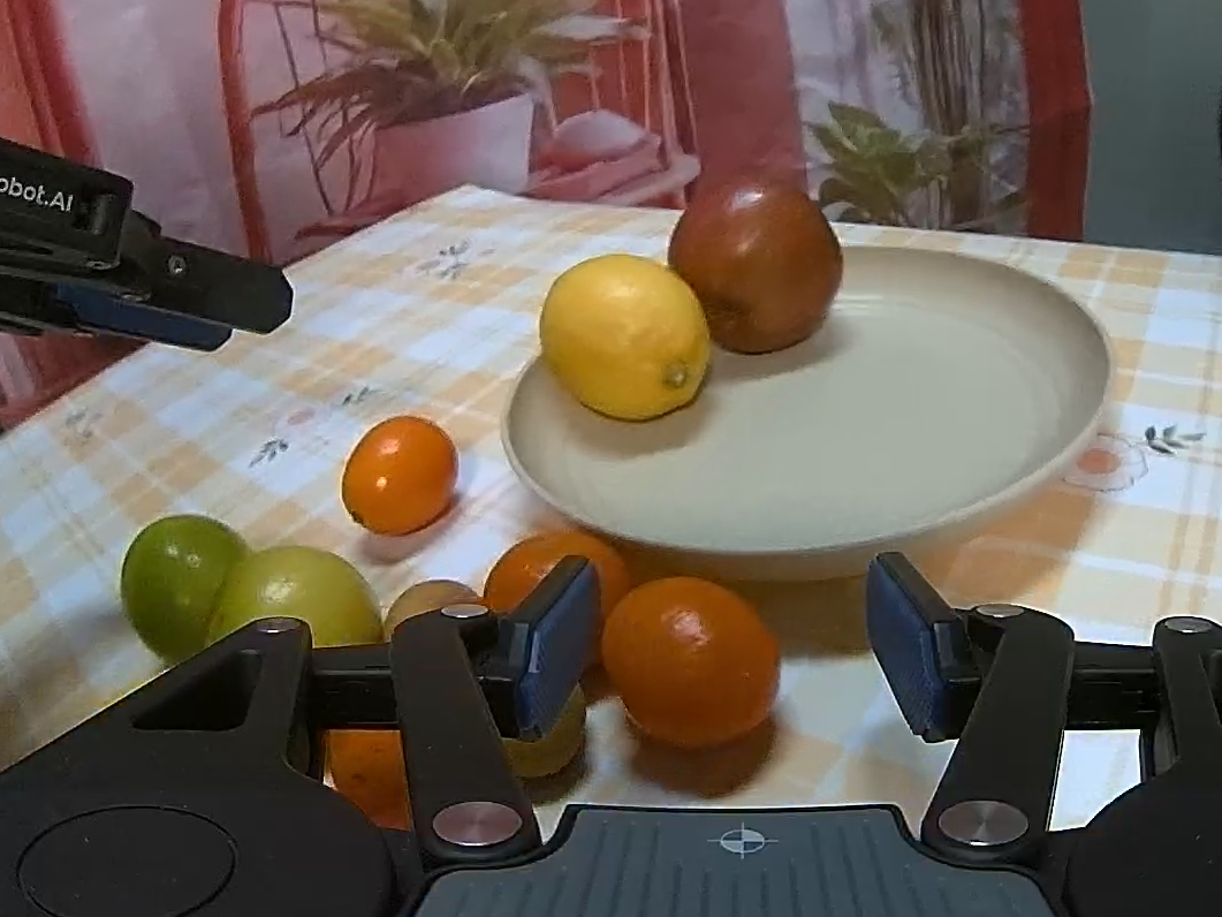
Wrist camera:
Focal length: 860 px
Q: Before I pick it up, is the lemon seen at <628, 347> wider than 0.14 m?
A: no
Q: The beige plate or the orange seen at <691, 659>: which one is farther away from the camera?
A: beige plate
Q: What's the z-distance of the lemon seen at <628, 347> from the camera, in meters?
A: 0.272
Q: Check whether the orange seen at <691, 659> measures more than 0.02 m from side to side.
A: yes
